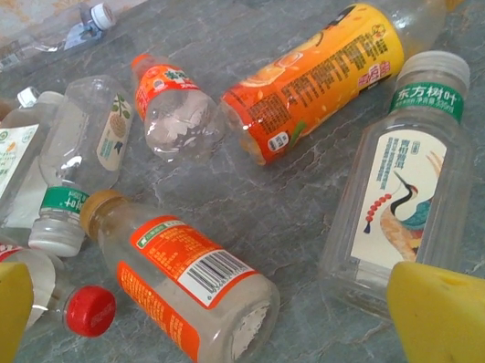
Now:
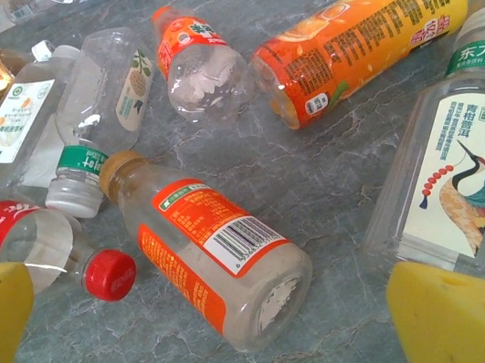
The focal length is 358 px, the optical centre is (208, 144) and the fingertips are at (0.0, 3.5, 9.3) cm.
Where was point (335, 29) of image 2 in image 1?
[290, 75]
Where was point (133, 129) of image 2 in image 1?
[114, 169]
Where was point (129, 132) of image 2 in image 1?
[109, 172]
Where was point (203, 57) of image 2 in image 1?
[176, 102]
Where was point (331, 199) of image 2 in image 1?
[296, 229]
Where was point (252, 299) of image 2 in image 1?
[224, 329]
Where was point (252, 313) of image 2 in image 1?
[224, 342]
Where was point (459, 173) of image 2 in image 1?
[396, 201]
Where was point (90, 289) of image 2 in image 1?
[71, 325]
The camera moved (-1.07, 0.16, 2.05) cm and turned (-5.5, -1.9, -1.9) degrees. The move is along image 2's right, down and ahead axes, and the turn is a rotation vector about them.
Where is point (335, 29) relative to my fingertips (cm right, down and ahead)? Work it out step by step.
In image 1: (290, 75)
Lens distortion: small
With the camera's turn undone = (290, 75) rotated by (5.5, 1.9, 1.9) degrees = (308, 41)
Disparity in x = 308 - 335 = -27 px
Pixels from centre = 308 - 208 = 100 px
Depth = (focal length * move right - pixels from centre * move ahead) / disparity = (358 * (-1.07) - 100 * 2.05) / (-27) = (-383.06 - 205) / (-27) = -588.06 / (-27) = 21.8 cm
Right of the camera = (x - centre x) * depth / focal length = (335 - 208) * 21.8 / 358 = 7.7 cm
Down from the camera = (y - centre y) * depth / focal length = (29 - 144) * 21.8 / 358 = -7.0 cm
Offset = (right, down, depth) - fingertips = (7.7, -7.0, 21.8) - (0.0, 3.5, 9.3) = (7.7, -10.5, 12.5) cm
Between the fingers? no
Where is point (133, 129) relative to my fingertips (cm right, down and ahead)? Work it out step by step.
In image 1: (114, 169)
Lens distortion: small
With the camera's turn undone = (114, 169) rotated by (5.5, 1.9, 1.9) degrees = (127, 132)
Disparity in x = 127 - 133 = -6 px, too small to triangulate
Estimated depth ≈ 30.5 cm
Right of the camera = (x - centre x) * depth / focal length = (133 - 208) * 30.5 / 358 = -6.4 cm
Down from the camera = (y - centre y) * depth / focal length = (129 - 144) * 30.5 / 358 = -1.3 cm
Offset = (right, down, depth) - fingertips = (-6.4, -1.3, 30.5) - (0.0, 3.5, 9.3) = (-6.4, -4.8, 21.2) cm
Between the fingers? no
